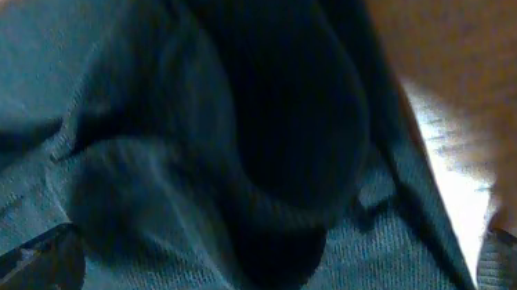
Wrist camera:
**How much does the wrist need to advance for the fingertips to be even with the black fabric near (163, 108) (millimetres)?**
17 mm

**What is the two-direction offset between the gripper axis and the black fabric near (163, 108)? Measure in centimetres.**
left: 3 cm and up: 3 cm

